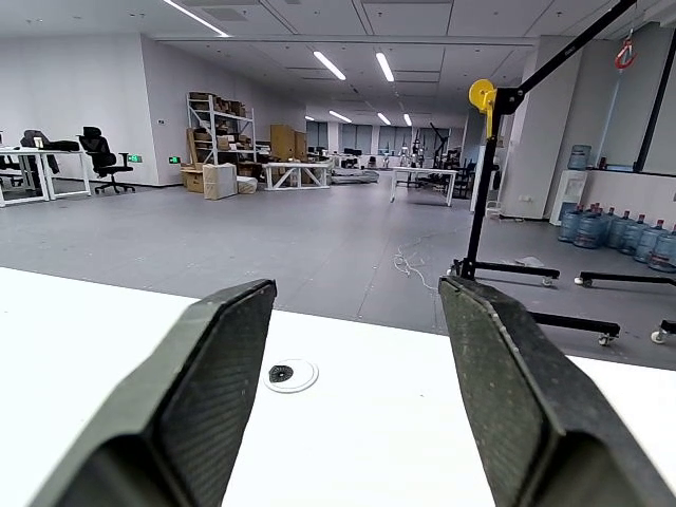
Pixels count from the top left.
The depth of point <428, 344> exceeds that of point <202, 348> by 37cm.
Point <299, 489> lies at roughly 24cm from the camera.
Between point <468, 301> and point <396, 361>, the lens is nearest to point <468, 301>.
The segment joining point <323, 369> and point <85, 367> has a length of 26cm.
Point <85, 367> is at a depth of 35cm.
The range from the camera to point <323, 369> is 37cm.
The estimated distance from point <428, 344> to point <299, 489> is 25cm.
